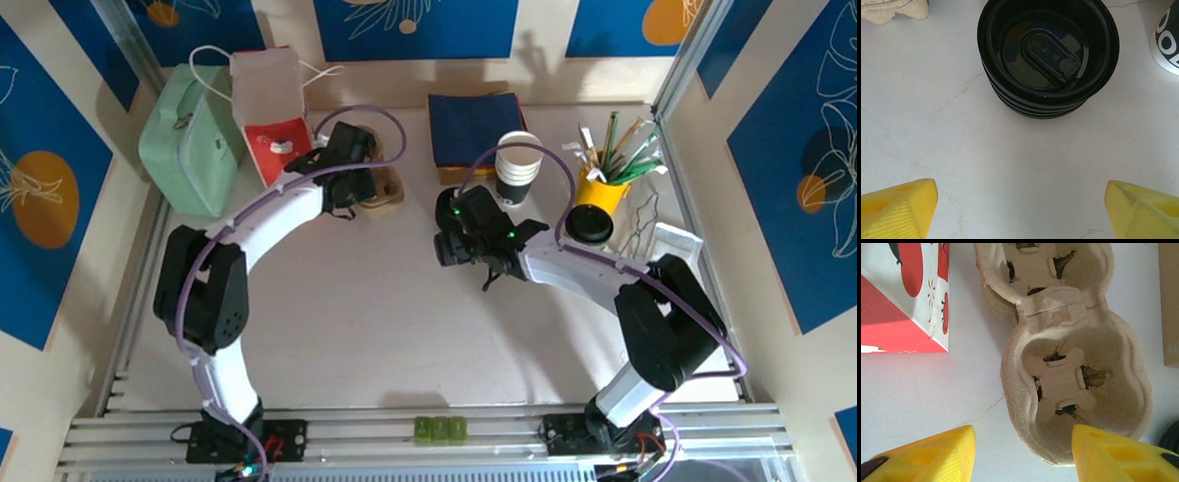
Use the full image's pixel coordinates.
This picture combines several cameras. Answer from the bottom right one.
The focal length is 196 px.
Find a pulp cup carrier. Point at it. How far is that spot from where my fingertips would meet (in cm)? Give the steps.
Where the fingertips would meet: pixel (1023, 435), depth: about 9.4 cm
Pulp cup carrier: pixel (1069, 372), depth: about 18.3 cm
Forward = object depth - fingertip depth = 18.3 - 9.4 = 8.9 cm
Right of the fingertips: about 4.5 cm
Down from the fingertips: about -2.5 cm
Total distance = sqrt(forward^2 + right^2 + down^2) = sqrt(8.9^2 + 4.5^2 + (-2.5)^2) = 10.3 cm
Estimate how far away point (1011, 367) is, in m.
0.14
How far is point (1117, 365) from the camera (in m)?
0.16
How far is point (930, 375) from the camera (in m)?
0.20
